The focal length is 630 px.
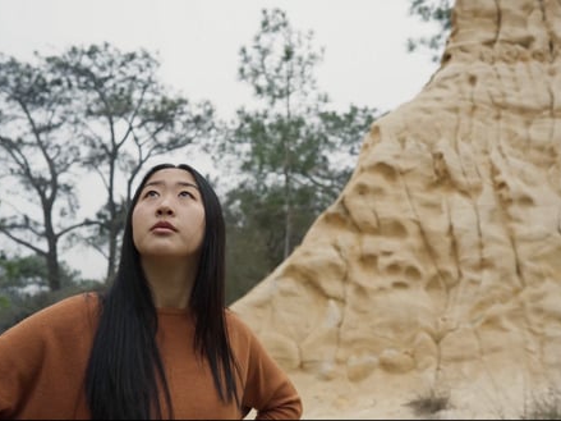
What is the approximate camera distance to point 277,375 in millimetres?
1372

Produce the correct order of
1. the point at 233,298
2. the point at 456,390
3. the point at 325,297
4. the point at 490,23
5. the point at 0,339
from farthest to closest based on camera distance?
the point at 233,298 → the point at 490,23 → the point at 325,297 → the point at 456,390 → the point at 0,339

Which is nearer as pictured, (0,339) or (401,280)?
(0,339)

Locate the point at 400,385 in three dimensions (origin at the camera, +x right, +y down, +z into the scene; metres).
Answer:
(1.12, 1.63, 5.86)

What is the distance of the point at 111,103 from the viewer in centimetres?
1763

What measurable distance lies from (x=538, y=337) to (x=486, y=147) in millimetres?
2272

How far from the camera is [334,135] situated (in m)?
17.0

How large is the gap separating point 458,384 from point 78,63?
49.8ft

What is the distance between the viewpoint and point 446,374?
5772 mm

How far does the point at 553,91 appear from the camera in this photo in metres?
7.24

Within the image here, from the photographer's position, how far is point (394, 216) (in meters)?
6.70

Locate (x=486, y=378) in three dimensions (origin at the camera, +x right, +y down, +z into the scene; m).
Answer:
(1.85, 1.50, 5.63)

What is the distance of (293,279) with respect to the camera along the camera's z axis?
681cm

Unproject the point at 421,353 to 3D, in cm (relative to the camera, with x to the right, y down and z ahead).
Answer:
(134, 136, 598)

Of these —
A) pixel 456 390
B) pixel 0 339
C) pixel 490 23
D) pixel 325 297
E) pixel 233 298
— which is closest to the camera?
pixel 0 339

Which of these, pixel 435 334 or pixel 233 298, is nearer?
pixel 435 334

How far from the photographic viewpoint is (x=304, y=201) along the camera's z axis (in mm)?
16678

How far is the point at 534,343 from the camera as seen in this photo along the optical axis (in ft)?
18.7

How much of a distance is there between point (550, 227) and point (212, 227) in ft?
19.1

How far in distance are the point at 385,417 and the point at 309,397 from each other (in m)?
0.91

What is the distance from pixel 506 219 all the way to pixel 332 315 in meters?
2.06

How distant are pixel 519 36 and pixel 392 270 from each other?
3555 millimetres
